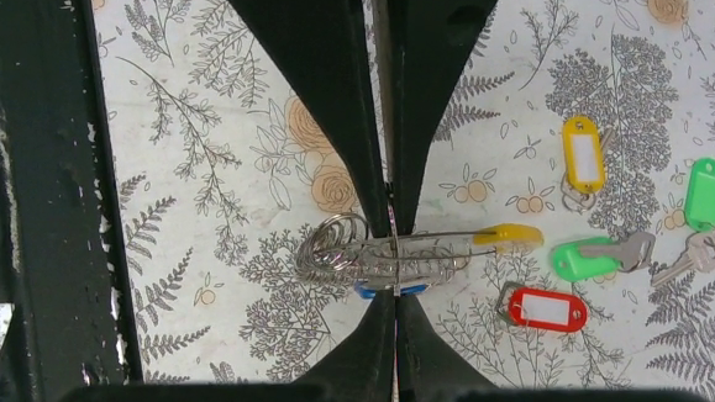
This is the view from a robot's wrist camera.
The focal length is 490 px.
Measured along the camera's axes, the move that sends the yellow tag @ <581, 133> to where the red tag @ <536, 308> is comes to 3.1 cm to the left, 10.4 cm down and 1.4 cm back.
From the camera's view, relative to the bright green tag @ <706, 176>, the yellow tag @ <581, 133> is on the left.
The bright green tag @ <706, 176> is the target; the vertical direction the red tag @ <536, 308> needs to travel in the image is up.
